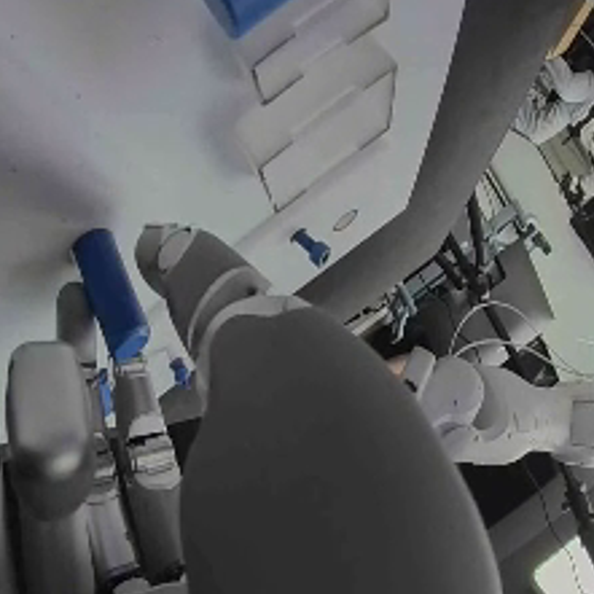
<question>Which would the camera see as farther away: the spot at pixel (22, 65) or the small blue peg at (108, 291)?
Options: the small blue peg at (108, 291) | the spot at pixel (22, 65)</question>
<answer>the small blue peg at (108, 291)</answer>
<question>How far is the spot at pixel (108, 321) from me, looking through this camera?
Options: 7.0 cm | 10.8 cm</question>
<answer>10.8 cm</answer>
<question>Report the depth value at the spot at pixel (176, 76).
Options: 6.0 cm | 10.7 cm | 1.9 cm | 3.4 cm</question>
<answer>10.7 cm</answer>
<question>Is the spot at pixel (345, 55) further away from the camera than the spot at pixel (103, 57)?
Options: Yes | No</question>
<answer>Yes</answer>
